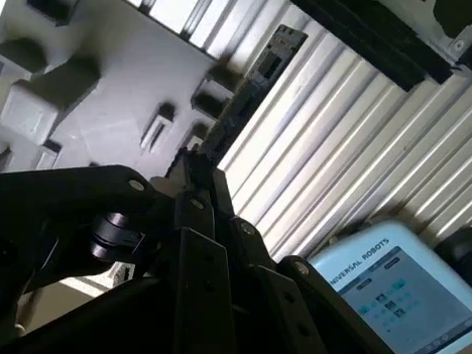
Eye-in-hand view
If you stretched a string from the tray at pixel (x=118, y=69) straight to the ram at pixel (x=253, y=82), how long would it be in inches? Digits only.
8.6
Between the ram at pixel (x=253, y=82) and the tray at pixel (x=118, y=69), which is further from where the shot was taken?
tray
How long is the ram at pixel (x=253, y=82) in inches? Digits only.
2.2
